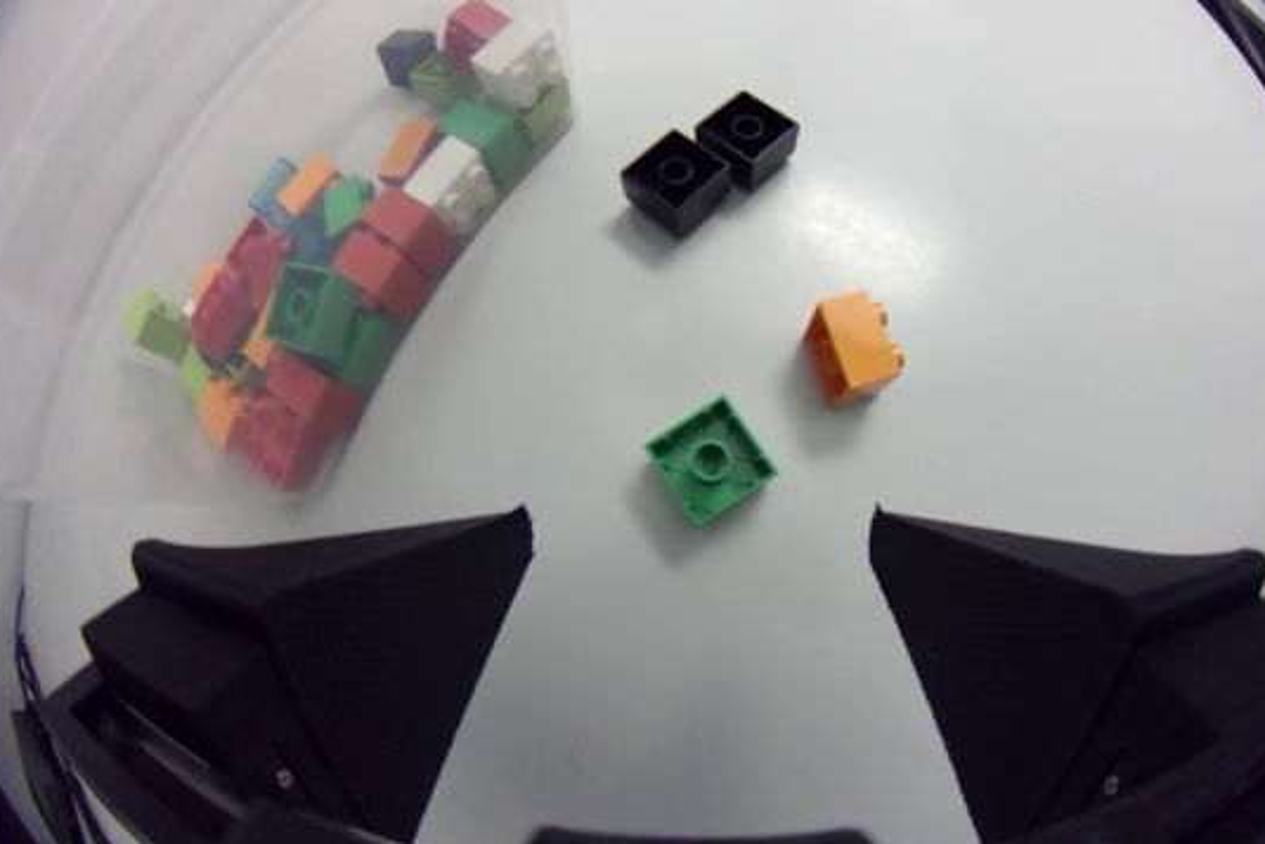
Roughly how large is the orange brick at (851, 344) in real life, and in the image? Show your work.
Physical size ≈ 3.4 cm
Edge pixels: (835, 298), (870, 396)
Apparent size = √((870 − 835)² + (396 − 298)²) = 104 px
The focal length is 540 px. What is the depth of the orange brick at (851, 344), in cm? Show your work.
Distance from the camera = focal length × physical size / apparent size = 540 × 3.4 / 104 = 17.7 cm
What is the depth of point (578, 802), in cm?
15.7
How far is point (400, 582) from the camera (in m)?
0.065
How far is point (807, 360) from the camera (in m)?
0.200
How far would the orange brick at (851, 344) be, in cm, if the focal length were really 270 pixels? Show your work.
Distance from the camera = focal length × physical size / apparent size = 270 × 3.4 / 104 = 8.8 cm
